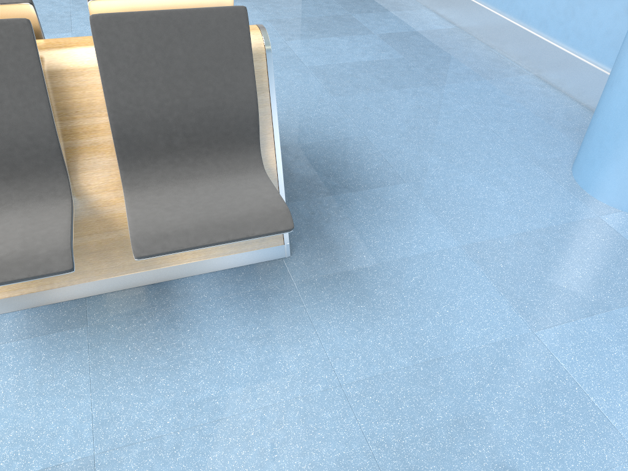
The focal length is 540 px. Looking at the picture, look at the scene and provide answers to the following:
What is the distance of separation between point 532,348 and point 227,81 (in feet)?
4.53

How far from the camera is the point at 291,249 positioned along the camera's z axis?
7.26 feet

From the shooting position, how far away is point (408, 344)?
6.09ft

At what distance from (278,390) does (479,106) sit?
7.79 ft

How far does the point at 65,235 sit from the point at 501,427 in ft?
4.64

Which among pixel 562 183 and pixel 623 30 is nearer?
pixel 562 183

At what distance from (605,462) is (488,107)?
7.57 ft

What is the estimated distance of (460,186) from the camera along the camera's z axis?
8.65 feet

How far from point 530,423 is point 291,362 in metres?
0.76

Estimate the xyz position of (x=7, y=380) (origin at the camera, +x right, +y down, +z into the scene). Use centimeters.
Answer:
(-94, 45, 167)

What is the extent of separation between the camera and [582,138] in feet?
10.1

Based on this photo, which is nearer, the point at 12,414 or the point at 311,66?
the point at 12,414

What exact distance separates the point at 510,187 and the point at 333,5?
115 inches

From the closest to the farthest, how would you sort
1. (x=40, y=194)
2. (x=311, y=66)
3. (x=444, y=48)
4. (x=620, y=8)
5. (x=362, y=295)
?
(x=40, y=194) → (x=362, y=295) → (x=620, y=8) → (x=311, y=66) → (x=444, y=48)

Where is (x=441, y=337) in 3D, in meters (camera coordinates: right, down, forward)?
(0.44, 0.35, 1.89)

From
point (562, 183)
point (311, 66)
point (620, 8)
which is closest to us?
point (562, 183)

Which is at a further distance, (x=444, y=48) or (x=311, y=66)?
(x=444, y=48)

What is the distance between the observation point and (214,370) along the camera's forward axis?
1738 mm

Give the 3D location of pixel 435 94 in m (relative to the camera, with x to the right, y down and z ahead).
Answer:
(0.77, -0.89, 3.44)

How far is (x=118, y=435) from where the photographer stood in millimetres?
1549

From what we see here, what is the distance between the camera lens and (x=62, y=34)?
3.94 m

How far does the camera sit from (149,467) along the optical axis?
1.48m

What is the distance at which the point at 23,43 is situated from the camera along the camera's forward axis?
5.26ft
